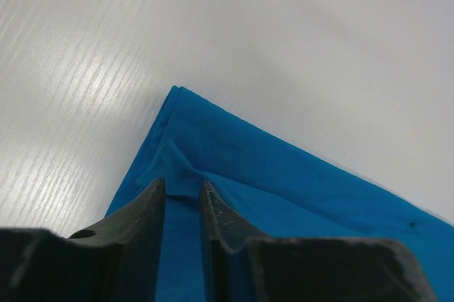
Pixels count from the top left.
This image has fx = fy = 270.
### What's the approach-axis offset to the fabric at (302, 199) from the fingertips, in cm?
3.2 cm

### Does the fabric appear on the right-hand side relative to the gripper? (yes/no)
yes

